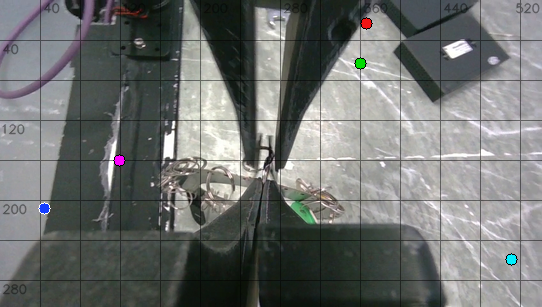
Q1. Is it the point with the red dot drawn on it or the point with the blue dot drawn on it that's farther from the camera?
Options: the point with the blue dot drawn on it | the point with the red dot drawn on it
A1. the point with the red dot drawn on it

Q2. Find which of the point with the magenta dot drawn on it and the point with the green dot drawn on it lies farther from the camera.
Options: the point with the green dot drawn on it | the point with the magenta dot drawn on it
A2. the point with the green dot drawn on it

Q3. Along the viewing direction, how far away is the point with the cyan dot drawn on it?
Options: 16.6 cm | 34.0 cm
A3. 34.0 cm

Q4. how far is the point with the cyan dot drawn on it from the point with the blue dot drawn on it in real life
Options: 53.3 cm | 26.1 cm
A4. 53.3 cm

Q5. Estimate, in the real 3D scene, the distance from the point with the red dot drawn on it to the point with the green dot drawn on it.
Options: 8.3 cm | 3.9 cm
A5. 8.3 cm

